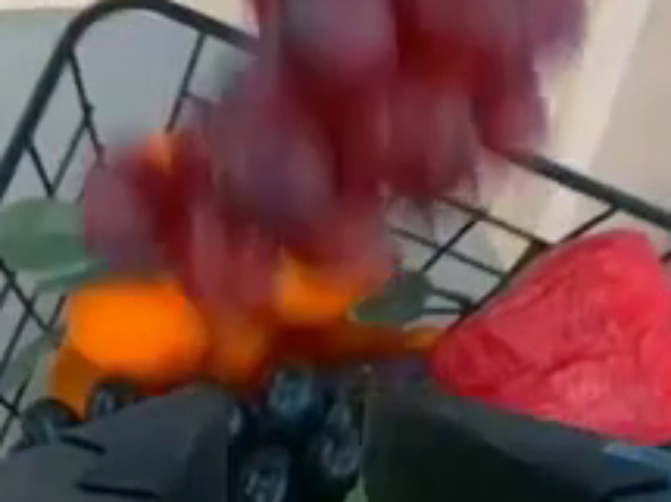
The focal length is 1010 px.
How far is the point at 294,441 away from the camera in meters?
0.269

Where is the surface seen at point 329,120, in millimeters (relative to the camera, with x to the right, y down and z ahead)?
(-2, -20, 155)

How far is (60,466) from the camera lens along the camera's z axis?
0.230 feet

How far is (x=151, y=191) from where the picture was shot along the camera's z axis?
6.80 inches

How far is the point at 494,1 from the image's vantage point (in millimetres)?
155

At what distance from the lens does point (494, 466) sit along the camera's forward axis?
0.258 feet

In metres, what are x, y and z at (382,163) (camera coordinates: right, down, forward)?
(0.006, -0.013, 0.156)

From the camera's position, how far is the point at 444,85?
0.513ft

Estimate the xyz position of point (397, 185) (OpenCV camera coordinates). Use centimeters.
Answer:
(0.9, -1.0, 15.8)

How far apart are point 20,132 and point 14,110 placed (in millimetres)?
145

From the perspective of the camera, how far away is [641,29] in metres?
0.493

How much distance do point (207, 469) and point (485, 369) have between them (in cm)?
21.8

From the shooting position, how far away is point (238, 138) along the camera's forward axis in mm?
161

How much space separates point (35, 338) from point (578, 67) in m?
0.271

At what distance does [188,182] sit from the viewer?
17.0 centimetres
